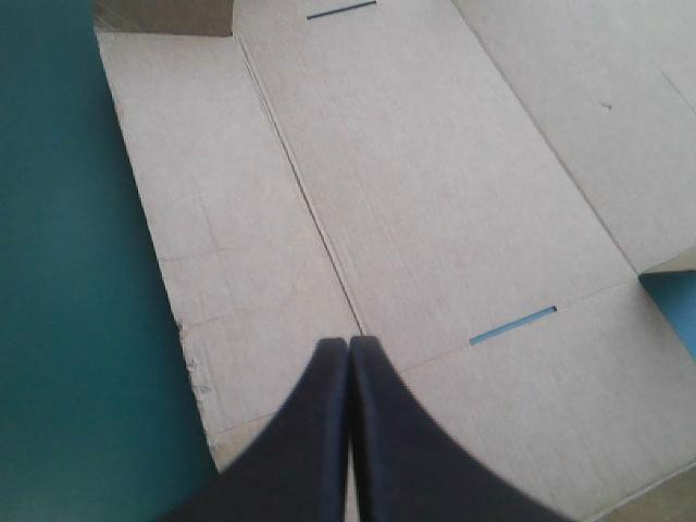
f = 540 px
Taking depth into account, pixel <308, 66> and the board at <435, 196> are 13.8 cm apart.
The depth of pixel <264, 294> is 31.3 cm.
The 3D distance between pixel <21, 278> and pixel <264, 294> comes to 13.8 cm.
The distance from the camera to the board at <435, 196> comes out to 35.6 cm.
Pixel <213, 452> is at a depth of 27.1 cm.
Of pixel <112, 34> and pixel <631, 470>, the one in front from the camera's view is pixel <631, 470>.
